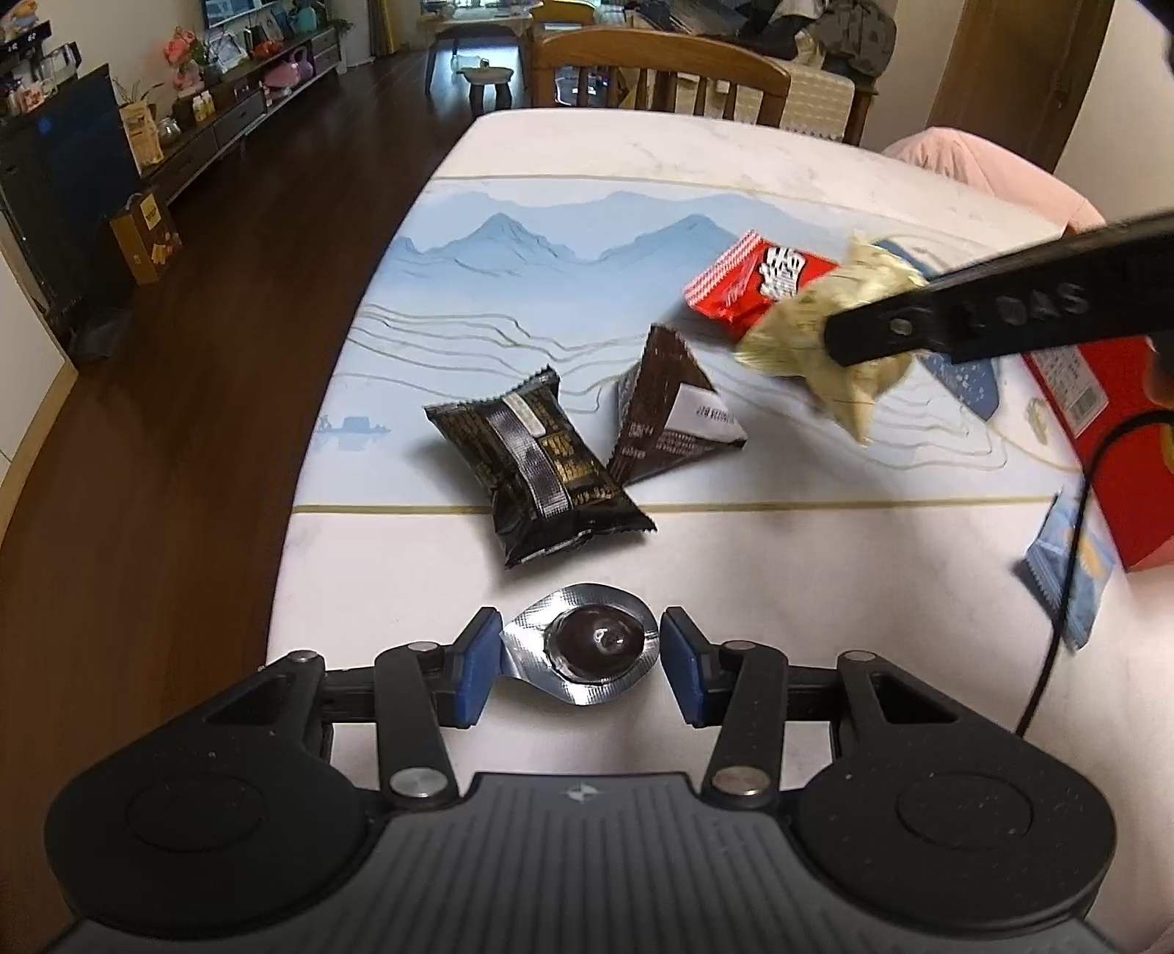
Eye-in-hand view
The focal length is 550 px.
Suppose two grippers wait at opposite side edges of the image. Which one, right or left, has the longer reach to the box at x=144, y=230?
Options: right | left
right
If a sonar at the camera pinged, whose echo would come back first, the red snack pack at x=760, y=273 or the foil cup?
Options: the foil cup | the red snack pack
the foil cup
